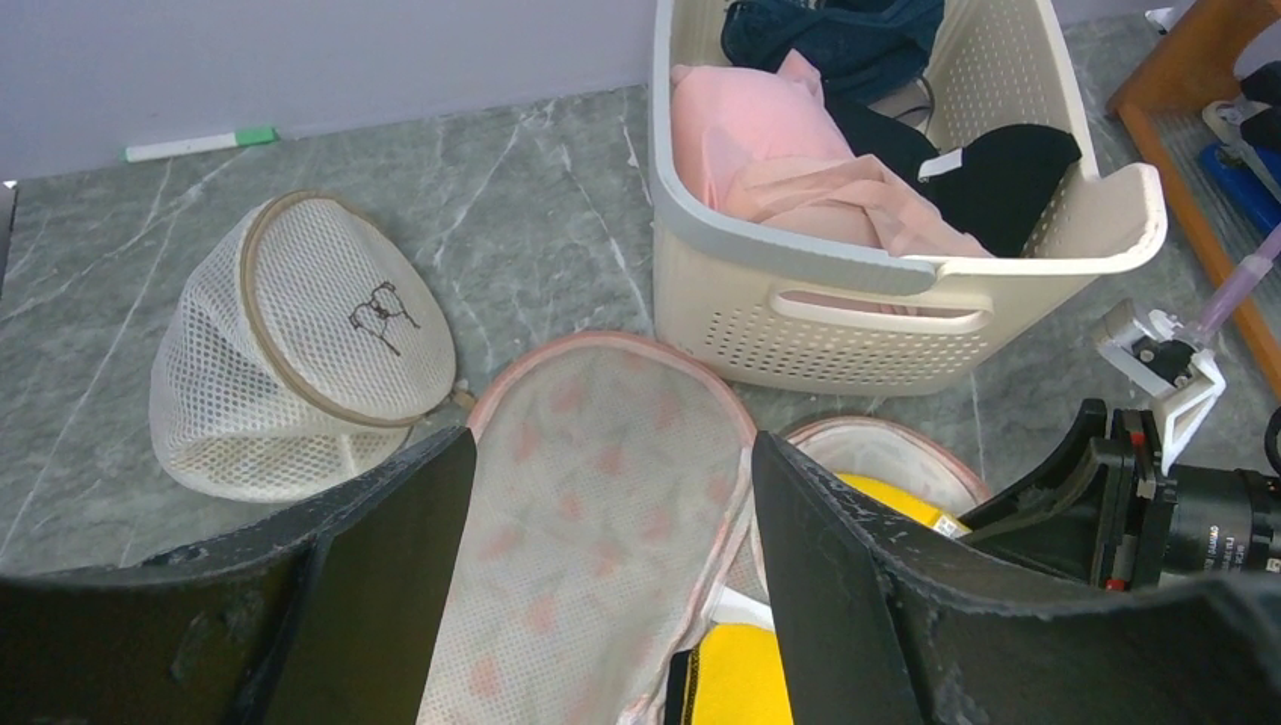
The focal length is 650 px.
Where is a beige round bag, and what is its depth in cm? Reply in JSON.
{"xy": [304, 358], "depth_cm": 36.1}
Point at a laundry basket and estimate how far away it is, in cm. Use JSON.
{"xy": [759, 287], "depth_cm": 35.4}
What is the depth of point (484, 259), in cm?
52.4
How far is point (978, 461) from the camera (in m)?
0.47
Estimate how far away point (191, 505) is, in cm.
42.8
